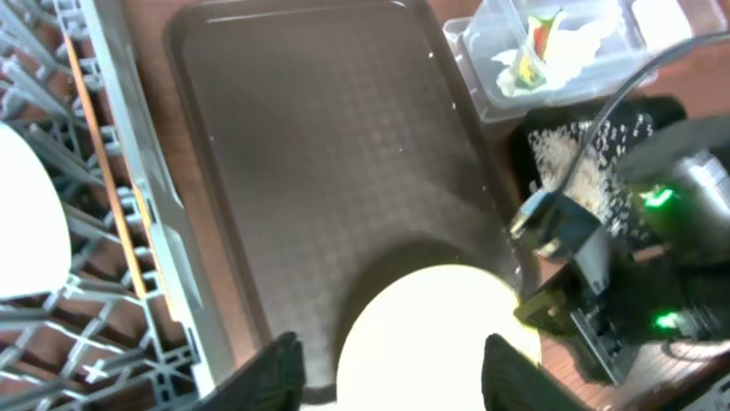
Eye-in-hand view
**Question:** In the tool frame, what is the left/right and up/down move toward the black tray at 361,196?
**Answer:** 2.5cm to the left; 8.6cm down

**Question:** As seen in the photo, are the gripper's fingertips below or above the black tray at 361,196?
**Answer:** Below

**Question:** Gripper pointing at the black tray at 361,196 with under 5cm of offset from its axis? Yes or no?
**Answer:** No

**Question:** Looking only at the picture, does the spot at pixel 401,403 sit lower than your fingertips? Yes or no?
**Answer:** Yes

